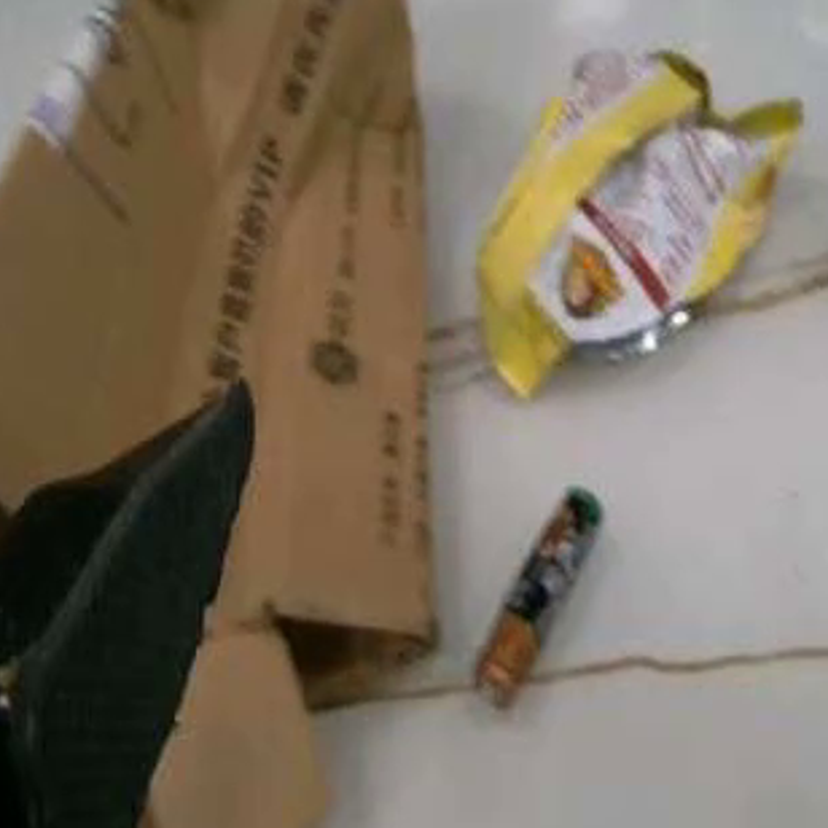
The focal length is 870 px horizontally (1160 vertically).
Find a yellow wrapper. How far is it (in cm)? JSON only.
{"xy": [630, 219], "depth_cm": 22.8}
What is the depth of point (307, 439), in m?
0.201
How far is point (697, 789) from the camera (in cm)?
16.7
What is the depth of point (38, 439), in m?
0.173
